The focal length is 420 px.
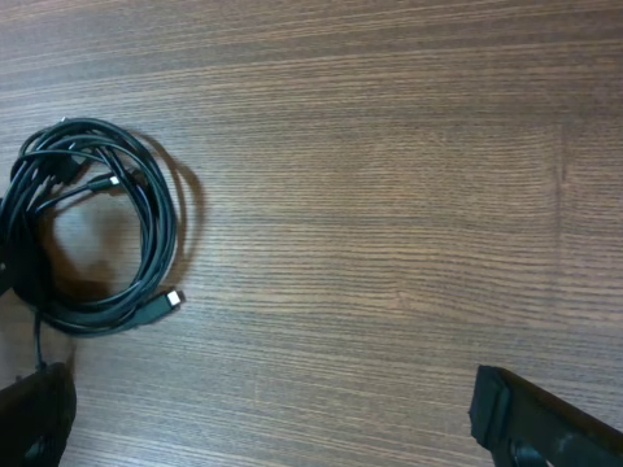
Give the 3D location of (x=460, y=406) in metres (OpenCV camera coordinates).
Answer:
(0.075, 0.088, 0.220)

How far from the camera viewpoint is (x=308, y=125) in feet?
0.813

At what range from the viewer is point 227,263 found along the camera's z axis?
249 mm

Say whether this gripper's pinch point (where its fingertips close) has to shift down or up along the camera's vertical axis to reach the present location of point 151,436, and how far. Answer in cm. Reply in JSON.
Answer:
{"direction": "down", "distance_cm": 8.9}

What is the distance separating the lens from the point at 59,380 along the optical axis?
84mm

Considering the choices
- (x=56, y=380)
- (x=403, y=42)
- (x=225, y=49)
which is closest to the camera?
(x=56, y=380)

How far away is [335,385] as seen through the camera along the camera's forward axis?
232mm

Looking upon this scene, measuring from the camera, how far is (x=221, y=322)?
0.247 m

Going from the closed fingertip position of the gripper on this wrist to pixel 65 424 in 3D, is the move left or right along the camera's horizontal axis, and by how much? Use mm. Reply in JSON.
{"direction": "left", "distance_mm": 46}

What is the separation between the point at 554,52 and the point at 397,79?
79mm

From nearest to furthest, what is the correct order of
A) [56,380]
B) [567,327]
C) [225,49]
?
[56,380] < [567,327] < [225,49]

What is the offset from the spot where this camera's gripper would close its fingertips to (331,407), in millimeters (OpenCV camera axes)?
(18, 61, 137)

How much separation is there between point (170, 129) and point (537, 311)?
23.4 cm

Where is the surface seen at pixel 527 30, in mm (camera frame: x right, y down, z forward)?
(114, -108, 230)

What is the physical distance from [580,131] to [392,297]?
0.126m

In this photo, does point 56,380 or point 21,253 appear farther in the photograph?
point 21,253

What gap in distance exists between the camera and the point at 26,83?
289mm

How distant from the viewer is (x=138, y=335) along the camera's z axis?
25.6 cm

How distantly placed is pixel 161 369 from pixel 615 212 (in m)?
0.260

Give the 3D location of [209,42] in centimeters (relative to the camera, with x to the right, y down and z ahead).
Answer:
(-6.5, -12.3, 26.4)

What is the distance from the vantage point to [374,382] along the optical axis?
22.9 cm

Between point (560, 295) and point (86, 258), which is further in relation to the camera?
point (86, 258)

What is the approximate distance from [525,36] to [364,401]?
0.697ft

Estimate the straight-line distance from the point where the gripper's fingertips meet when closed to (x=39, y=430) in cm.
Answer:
4.8

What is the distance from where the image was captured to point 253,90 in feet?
0.839

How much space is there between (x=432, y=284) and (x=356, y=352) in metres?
0.055

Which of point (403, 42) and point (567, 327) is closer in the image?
point (567, 327)
